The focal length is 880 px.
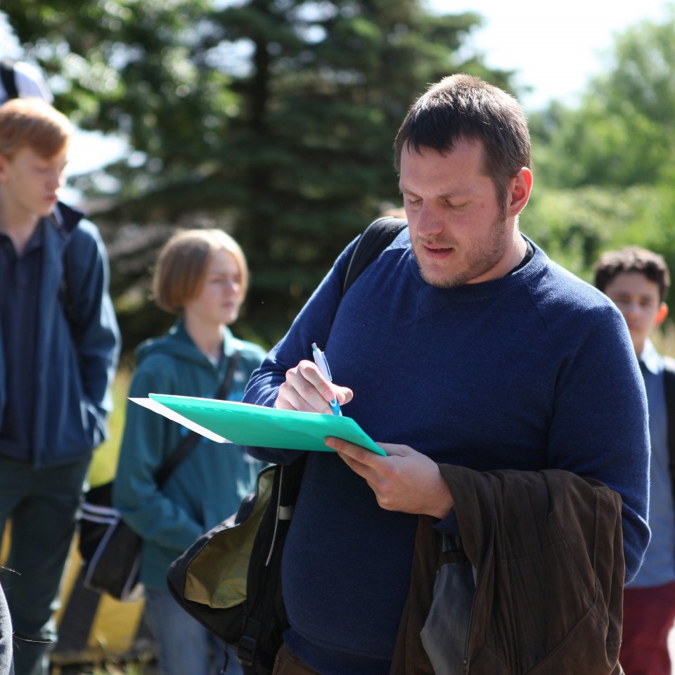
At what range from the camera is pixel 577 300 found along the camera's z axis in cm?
209

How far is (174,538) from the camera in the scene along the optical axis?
3.61 m

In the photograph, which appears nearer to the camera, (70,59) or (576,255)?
(70,59)

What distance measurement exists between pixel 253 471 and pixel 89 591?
1.96m

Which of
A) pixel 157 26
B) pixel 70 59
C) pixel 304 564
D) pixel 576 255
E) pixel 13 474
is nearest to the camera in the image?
pixel 304 564

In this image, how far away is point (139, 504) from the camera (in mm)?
3627

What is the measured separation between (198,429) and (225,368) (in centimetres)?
184

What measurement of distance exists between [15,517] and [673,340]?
27.3 feet

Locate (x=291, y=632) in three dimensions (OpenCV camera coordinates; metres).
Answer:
(-0.12, 0.80, 2.38)

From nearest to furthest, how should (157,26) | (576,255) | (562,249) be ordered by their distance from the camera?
(157,26) → (576,255) → (562,249)

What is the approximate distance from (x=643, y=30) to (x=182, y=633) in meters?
50.8

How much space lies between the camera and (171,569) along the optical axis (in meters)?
2.52

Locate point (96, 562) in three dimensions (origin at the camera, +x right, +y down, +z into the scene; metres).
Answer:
(-1.03, 0.96, 3.77)

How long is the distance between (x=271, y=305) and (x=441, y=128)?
18.3 m

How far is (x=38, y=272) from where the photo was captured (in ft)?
12.2

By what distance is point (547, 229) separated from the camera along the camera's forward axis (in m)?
24.2

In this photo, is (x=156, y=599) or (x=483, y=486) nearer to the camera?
(x=483, y=486)

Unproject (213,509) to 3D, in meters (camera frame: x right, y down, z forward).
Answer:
(-0.52, 0.72, 3.71)

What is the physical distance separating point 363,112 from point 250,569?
18.2 m

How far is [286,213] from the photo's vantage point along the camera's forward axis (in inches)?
813

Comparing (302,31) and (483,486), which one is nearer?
(483,486)

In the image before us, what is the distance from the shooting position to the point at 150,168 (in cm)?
2175

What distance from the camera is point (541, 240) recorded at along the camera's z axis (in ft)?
77.9
